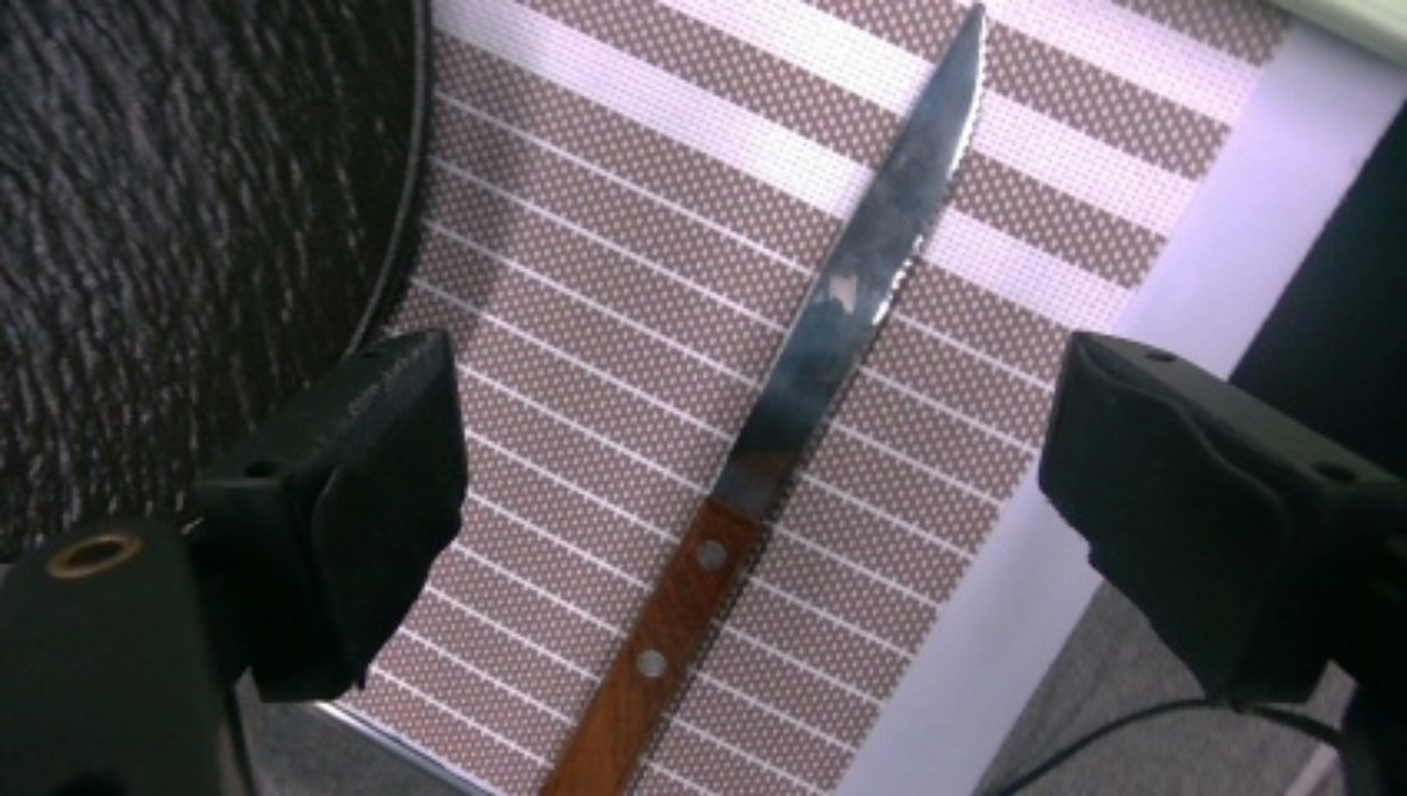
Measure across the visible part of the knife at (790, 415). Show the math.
True size ≈ 1.4 cm
Edge pixels: (759, 398), (817, 429)
Apparent size = √((817 - 759)² + (429 - 398)²) = 66 px
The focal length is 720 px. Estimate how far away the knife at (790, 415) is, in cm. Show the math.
Distance = focal length × true size / apparent size = 720 × 1.4 / 66 = 15.3 cm
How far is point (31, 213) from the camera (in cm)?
15.2
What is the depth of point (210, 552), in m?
0.065
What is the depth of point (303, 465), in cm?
6.7
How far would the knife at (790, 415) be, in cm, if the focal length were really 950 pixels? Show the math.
Distance = focal length × true size / apparent size = 950 × 1.4 / 66 = 20.2 cm
